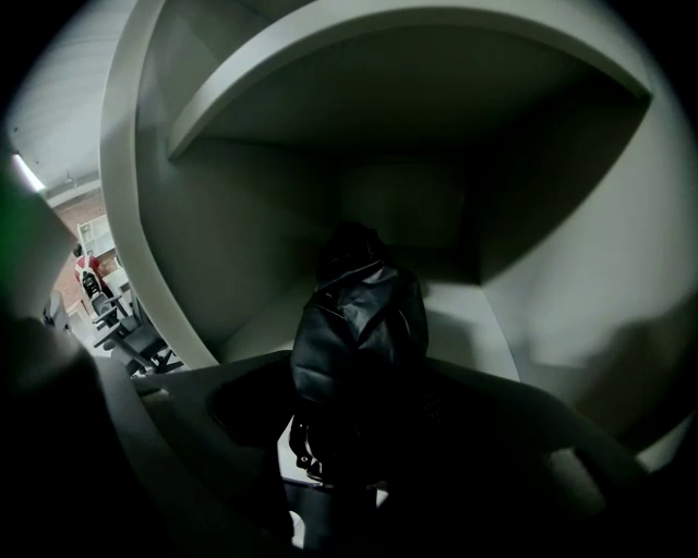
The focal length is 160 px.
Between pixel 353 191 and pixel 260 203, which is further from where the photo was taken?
pixel 353 191

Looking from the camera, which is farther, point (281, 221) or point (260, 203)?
point (281, 221)

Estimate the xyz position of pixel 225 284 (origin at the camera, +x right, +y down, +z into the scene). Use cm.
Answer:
(-13.5, 1.3, 15.3)

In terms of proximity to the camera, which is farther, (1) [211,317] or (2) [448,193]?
(2) [448,193]

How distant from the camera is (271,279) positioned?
0.214 meters

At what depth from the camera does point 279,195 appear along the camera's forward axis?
20.9 cm

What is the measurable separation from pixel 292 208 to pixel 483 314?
0.296m

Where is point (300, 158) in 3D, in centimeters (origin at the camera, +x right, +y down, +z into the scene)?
(-8.0, -18.6, 23.0)

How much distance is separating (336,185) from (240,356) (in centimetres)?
36.5

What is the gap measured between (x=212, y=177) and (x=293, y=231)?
0.457ft

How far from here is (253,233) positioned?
0.180 meters

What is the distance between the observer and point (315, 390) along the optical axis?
7.6 cm

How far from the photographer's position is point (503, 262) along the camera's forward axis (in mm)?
148

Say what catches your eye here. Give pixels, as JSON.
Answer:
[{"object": "black folded umbrella", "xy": [360, 317]}]

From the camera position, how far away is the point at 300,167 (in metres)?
0.235

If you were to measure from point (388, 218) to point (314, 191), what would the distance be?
17.5 cm

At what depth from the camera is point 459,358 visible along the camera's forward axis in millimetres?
120

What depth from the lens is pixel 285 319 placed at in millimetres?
181
